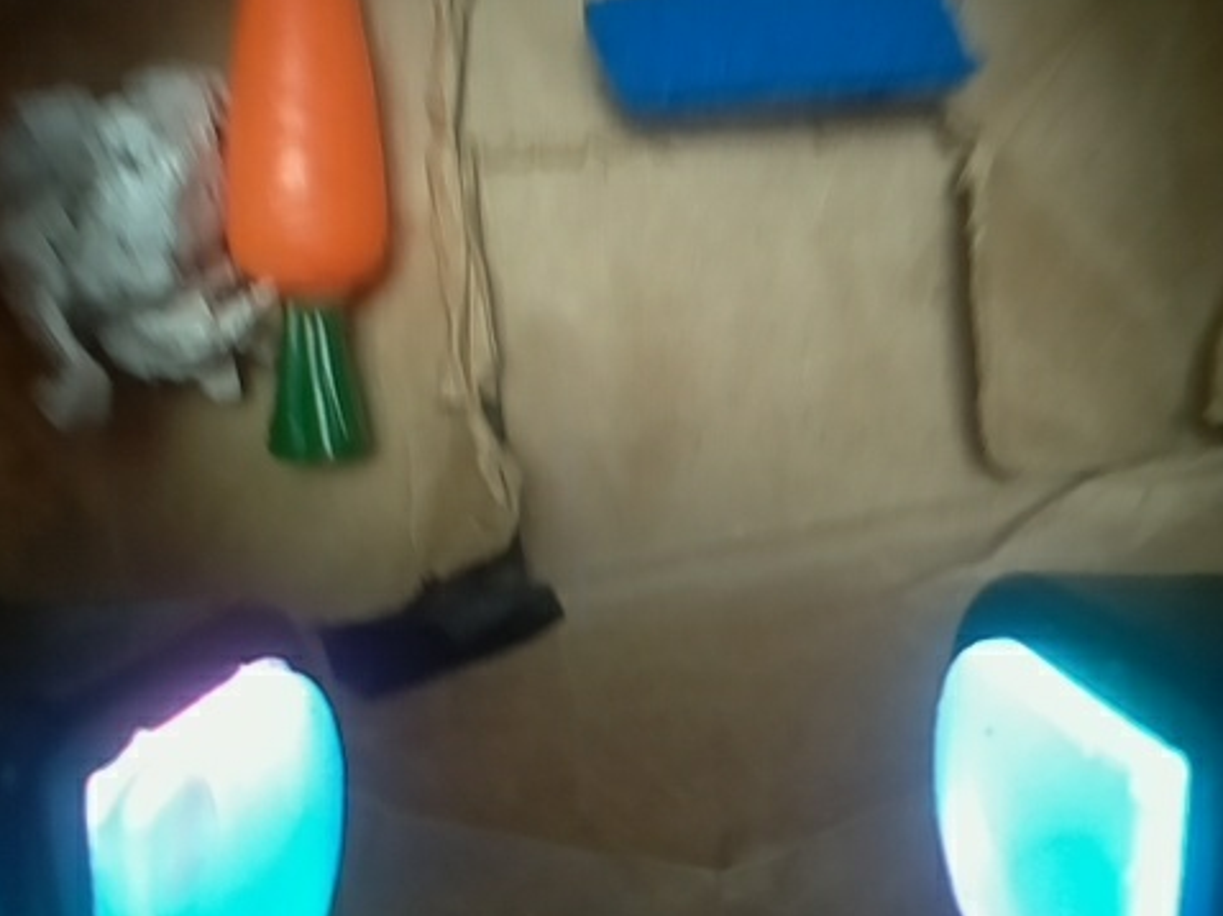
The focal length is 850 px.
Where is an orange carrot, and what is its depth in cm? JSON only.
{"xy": [305, 93], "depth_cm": 15.0}
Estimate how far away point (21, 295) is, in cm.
13.8
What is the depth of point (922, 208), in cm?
18.1
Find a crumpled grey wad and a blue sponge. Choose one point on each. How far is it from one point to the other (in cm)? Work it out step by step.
Crumpled grey wad: pixel (108, 236), depth ≈ 13.7 cm
Blue sponge: pixel (776, 34), depth ≈ 15.6 cm
Difference in the image plane ≈ 12.1 cm
Depth difference = 15.6 - 13.7 = 1.9 cm
Total distance = sqrt(difference in the image plane^2 + depth difference^2) = sqrt(12.1^2 + 1.9^2) = 12.2 cm
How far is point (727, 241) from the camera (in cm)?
18.0
